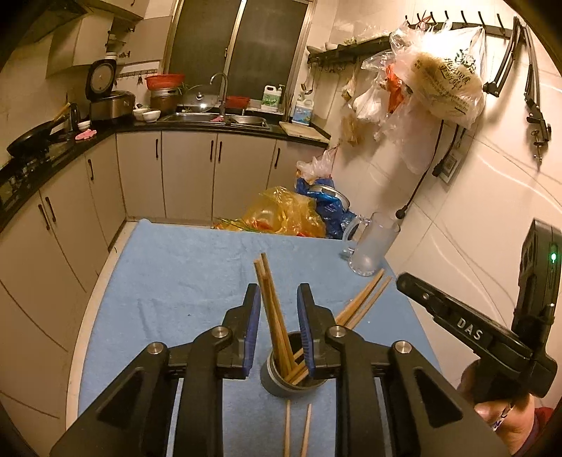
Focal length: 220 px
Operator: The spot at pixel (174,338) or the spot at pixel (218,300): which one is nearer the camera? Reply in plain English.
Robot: It's the spot at pixel (174,338).
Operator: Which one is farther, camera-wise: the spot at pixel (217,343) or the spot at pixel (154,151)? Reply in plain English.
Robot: The spot at pixel (154,151) is the more distant one.
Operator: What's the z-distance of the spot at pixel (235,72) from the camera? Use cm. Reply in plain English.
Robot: Close to 138.5 cm.
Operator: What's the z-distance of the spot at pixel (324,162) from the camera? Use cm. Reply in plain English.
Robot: That's 112.1 cm.
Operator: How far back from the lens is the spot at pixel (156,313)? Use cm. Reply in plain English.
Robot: 31.8 cm.
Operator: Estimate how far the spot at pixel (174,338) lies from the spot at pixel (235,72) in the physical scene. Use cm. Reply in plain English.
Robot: Estimated: 185.9 cm.
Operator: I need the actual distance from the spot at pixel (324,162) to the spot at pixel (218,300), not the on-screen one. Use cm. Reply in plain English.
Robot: Somewhere around 97.3 cm.
